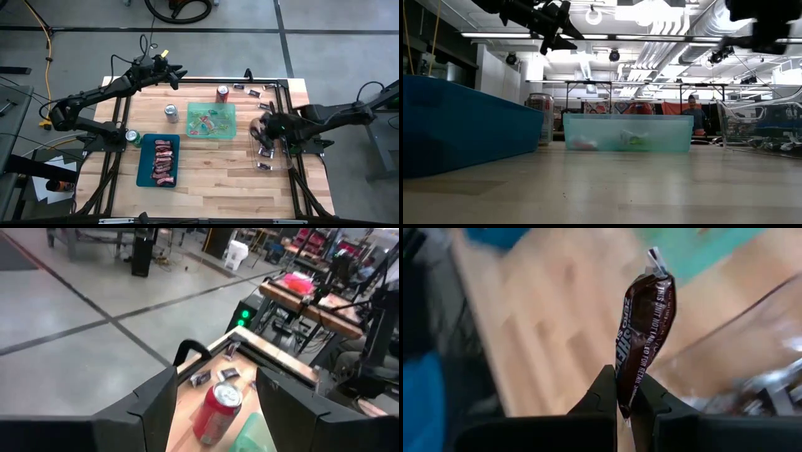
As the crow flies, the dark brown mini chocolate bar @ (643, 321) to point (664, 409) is 30 millimetres.
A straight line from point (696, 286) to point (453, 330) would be 535 millimetres long.
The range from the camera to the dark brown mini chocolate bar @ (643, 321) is 72 millimetres.
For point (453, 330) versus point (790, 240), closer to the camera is point (790, 240).
